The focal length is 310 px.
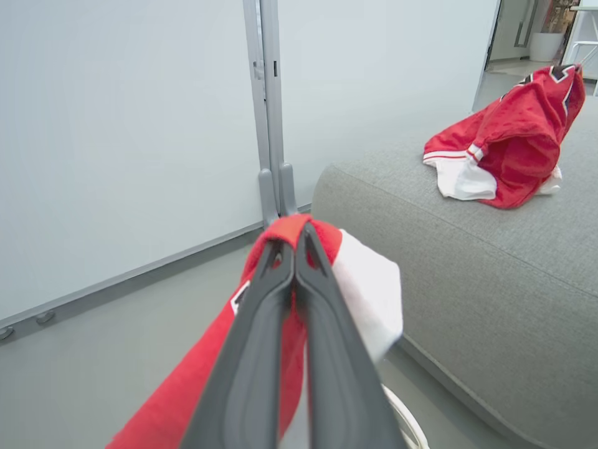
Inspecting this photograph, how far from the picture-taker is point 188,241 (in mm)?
774

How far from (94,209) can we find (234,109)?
37.5 cm

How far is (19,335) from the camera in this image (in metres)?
0.650

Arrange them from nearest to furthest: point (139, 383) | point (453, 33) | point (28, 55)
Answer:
1. point (28, 55)
2. point (139, 383)
3. point (453, 33)

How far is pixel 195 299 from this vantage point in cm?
74.2

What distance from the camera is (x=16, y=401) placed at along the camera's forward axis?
52.8 cm

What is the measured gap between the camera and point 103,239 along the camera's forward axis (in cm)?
64.4

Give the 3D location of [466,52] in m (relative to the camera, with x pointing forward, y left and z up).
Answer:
(1.097, -0.610, 0.628)

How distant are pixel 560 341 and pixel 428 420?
0.918 ft

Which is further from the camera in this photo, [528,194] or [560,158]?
[560,158]

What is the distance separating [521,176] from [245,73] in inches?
22.40

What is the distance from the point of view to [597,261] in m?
0.331

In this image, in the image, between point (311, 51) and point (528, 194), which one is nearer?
point (528, 194)

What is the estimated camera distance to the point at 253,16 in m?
0.634

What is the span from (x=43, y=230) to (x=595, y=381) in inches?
34.06

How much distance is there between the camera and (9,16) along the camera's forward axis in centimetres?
41.0

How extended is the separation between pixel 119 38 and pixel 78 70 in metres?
0.092

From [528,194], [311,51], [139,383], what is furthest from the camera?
[311,51]

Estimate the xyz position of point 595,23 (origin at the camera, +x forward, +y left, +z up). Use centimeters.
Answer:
(257.3, -263.2, 177.7)

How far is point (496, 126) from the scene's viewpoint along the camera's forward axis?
387 millimetres

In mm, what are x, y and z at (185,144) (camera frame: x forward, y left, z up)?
(664, 252, 178)

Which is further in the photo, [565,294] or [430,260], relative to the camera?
[430,260]

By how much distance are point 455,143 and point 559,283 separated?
25.2 centimetres
